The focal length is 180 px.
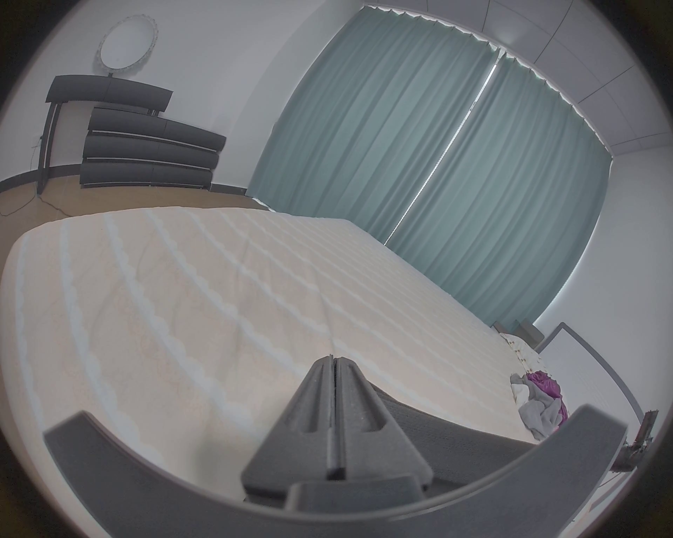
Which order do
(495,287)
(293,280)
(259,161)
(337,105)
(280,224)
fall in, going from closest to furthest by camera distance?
(293,280) → (280,224) → (495,287) → (337,105) → (259,161)

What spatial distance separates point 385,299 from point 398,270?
1.271 feet

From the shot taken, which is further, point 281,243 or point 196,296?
point 281,243

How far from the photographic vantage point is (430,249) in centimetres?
135.5

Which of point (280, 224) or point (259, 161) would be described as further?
point (259, 161)

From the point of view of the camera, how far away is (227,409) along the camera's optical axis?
0.366 feet

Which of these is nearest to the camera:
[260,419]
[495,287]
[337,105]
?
[260,419]

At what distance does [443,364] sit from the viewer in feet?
1.107

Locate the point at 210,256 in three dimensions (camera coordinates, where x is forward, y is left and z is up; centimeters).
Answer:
(24.6, 19.1, 1.9)

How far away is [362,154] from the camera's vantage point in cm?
144.9

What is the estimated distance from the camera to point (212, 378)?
4.92 inches

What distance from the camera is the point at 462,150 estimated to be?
3.616 feet

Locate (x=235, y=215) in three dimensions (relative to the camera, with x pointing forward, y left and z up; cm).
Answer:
(39.6, 23.9, 12.9)

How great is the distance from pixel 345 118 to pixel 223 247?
180.7cm

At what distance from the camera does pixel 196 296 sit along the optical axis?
18.1 centimetres

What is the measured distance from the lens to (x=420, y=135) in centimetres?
123.0

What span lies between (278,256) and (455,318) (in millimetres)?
753

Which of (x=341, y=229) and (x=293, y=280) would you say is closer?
(x=293, y=280)

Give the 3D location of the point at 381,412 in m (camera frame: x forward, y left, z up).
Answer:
(0.053, -0.017, -0.051)

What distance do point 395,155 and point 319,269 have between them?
1463mm

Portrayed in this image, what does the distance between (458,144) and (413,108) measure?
1.674 feet

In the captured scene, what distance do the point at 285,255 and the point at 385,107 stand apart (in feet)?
5.833

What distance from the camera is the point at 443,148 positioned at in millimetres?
1188
